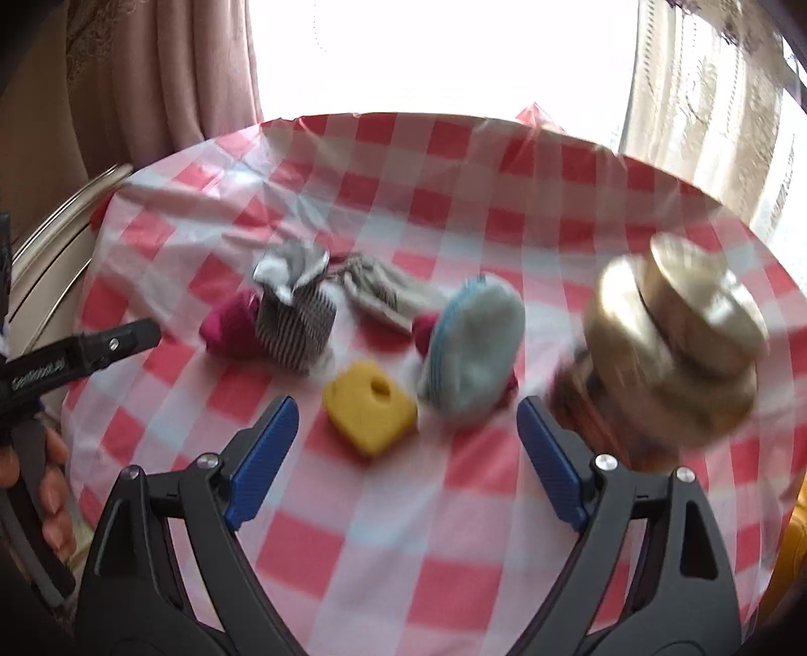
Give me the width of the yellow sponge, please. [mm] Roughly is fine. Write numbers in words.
Fifty-seven millimetres.
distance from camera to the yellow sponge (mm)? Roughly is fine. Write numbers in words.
Two hundred twelve millimetres.
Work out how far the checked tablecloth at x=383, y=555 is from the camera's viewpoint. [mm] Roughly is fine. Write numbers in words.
One hundred sixty-three millimetres.
